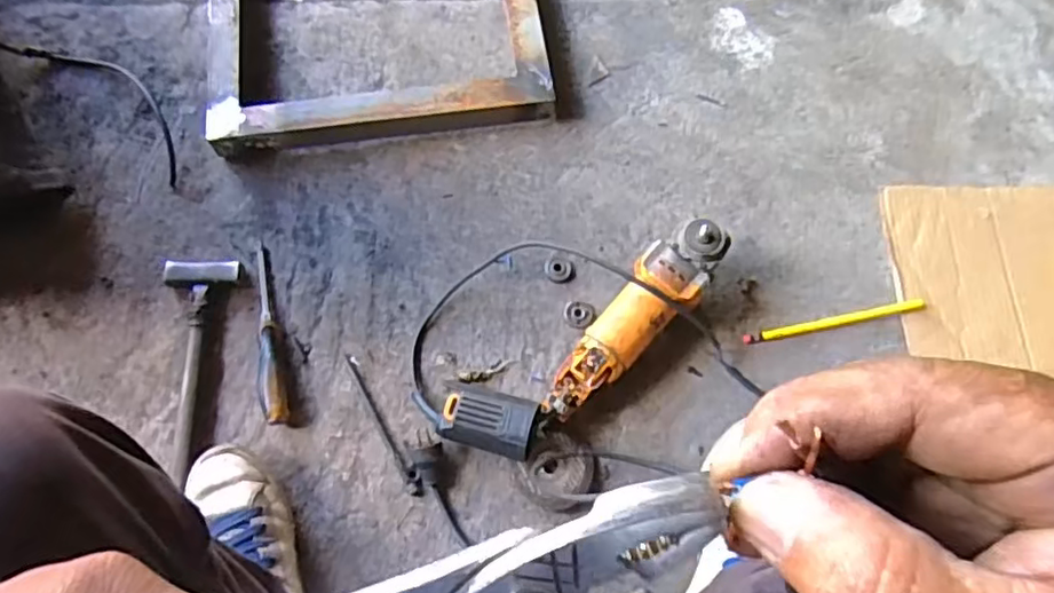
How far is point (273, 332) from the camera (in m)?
0.723
